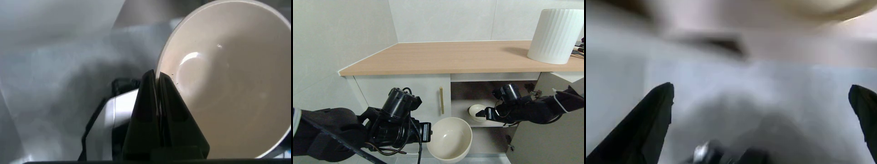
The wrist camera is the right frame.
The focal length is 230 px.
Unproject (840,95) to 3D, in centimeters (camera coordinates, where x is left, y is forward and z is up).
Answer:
(-28.6, 59.2, -3.6)

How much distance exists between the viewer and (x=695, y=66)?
2.560ft

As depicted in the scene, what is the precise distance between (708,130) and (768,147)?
0.692 feet

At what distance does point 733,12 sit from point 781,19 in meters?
0.057

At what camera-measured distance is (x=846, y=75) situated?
1.929 feet

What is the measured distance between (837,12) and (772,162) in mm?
544

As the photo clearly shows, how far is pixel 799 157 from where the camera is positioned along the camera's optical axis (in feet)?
2.097

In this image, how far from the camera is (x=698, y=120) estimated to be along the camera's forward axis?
78.4cm

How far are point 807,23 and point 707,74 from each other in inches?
21.43

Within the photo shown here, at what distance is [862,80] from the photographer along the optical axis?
1.876 feet

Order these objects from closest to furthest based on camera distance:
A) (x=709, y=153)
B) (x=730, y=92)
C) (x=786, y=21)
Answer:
(x=786, y=21) → (x=709, y=153) → (x=730, y=92)

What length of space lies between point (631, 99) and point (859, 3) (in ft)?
2.467

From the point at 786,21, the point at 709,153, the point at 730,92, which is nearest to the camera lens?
the point at 786,21

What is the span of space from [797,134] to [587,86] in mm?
588

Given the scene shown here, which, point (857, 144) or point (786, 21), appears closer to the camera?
point (786, 21)

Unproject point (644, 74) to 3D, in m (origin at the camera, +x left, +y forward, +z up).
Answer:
(0.300, 0.830, 0.025)

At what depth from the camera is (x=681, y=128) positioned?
820 mm

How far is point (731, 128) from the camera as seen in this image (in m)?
0.732

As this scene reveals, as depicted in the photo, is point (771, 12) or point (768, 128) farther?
point (768, 128)

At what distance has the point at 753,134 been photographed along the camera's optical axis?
699 millimetres

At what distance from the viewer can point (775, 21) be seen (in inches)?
9.94

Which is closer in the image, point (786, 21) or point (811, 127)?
point (786, 21)

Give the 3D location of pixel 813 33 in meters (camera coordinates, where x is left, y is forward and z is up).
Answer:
(-0.085, 0.239, 0.050)
